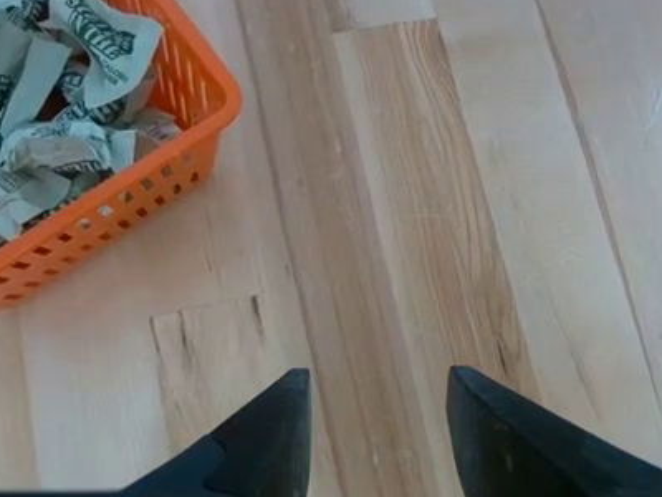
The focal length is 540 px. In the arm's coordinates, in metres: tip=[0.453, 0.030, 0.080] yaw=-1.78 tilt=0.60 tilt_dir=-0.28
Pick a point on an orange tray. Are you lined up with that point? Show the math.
Orange tray: pixel (169, 156)
Where the gripper would land if lowered straight down: (356, 411)
Error right in the image ≈ -0.053 m
Error up in the image ≈ 0.063 m
Image right, in the arm's axes = (cos(yaw), sin(yaw)) = (cos(-1.78), sin(-1.78)) = (-0.208, -0.978)
Image up, in the arm's axes = (-sin(yaw), cos(yaw)) = (0.978, -0.208)
Move = error right × image right + error up × image up = -0.053 × (-0.208, -0.978) + 0.063 × (0.978, -0.208) = (0.073, 0.039) m
New position = tip + move = (0.453, 0.030) + (0.073, 0.039) = (0.526, 0.069) m
Length of the move = √(0.073² + 0.039²) = 0.083 m
Lined up (within 0.02 m)? 0.083 ≥ 0.02, so no
